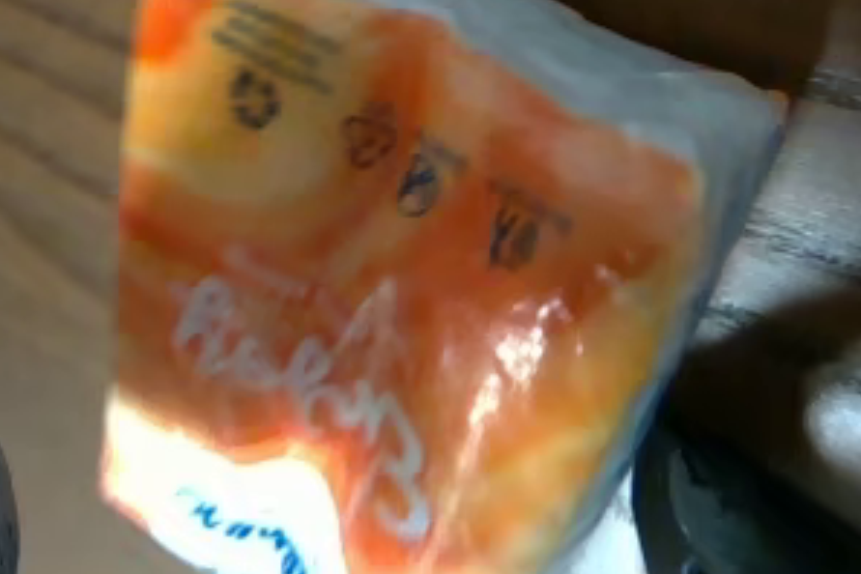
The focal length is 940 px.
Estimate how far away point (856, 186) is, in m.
0.08
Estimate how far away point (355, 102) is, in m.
0.07
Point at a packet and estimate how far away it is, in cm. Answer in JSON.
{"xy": [436, 189], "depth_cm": 6.9}
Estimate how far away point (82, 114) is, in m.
0.14
